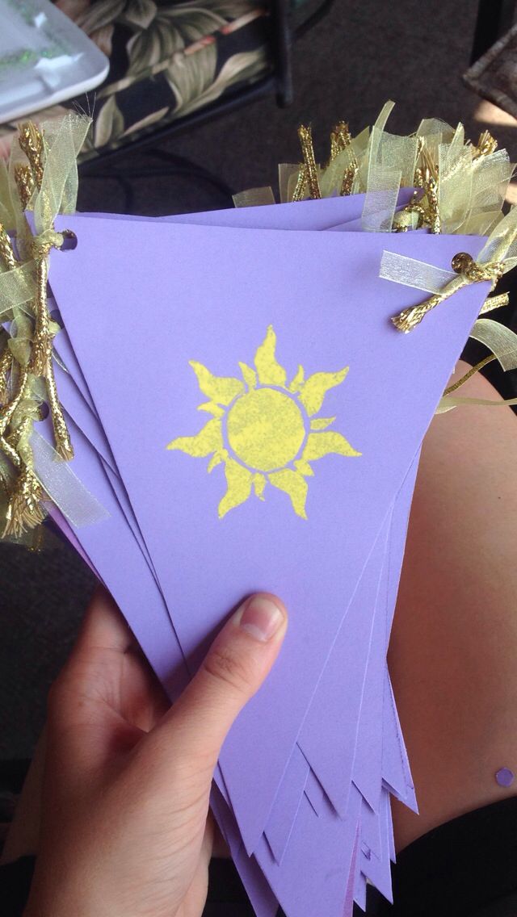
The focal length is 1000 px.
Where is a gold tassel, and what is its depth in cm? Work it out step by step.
Location: (452, 287)
Edge pixels: (395, 326), (501, 261)
Size in the image = √((501 - 395)² + (326 - 261)²) = 124 px
Physical size ≈ 4.0 cm
Distance from the camera = focal length × physical size / size in the image = 1000 × 4.0 / 124 = 32.3 cm
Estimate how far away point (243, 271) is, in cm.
32.2
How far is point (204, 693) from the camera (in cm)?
32.1
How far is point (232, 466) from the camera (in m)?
0.332
